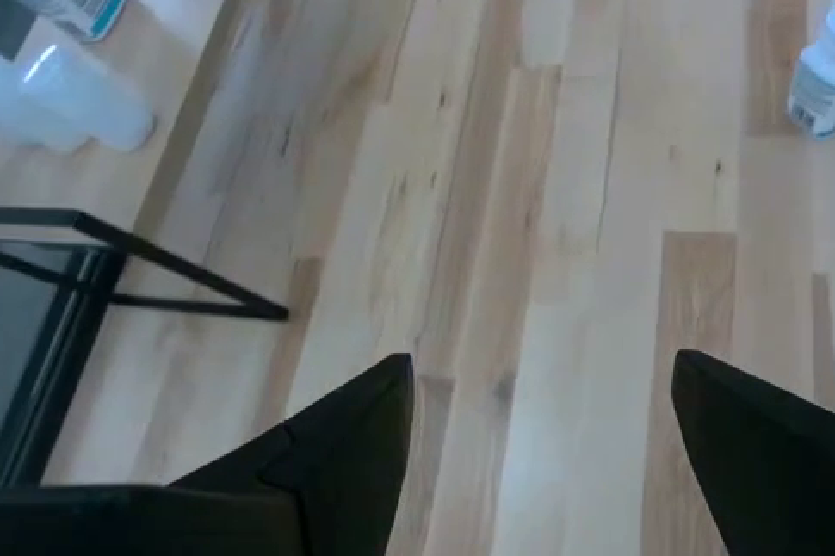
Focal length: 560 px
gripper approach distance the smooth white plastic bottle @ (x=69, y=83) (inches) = 9
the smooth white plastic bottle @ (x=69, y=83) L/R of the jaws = left
